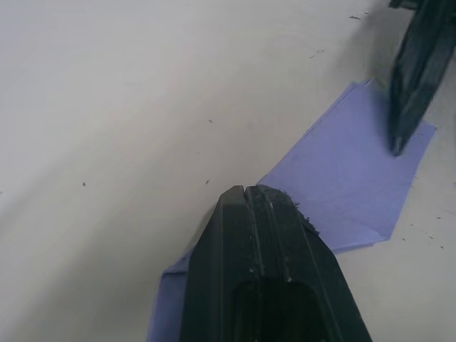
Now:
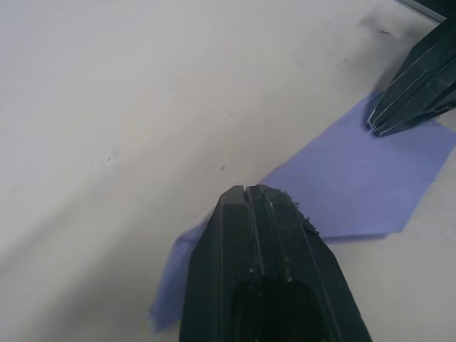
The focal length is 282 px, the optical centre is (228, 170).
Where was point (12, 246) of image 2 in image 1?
out of view
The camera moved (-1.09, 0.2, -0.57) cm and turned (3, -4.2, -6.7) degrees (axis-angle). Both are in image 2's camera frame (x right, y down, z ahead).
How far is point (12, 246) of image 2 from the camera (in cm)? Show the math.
Match in image 1: out of view, so can't triangulate
Depth ≈ 8.7 cm
